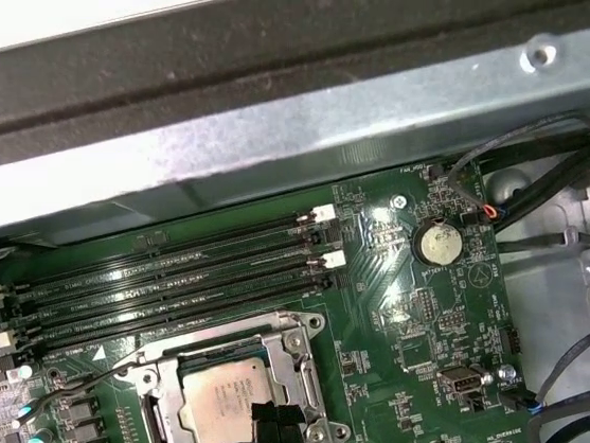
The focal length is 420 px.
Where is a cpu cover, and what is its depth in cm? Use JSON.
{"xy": [296, 359], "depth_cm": 19.8}
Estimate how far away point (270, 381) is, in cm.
19.5
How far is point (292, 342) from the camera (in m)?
0.20
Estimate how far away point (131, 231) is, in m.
0.20
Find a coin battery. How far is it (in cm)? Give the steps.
Pixel: (435, 243)
Opposite edges: (412, 242), (462, 242)
Apparent size = 462 − 412 = 50 px
Actual size ≈ 2.3 cm
Depth = focal length × actual size ÷ apparent size = 420 × 2.3 ÷ 50 = 19.3 cm
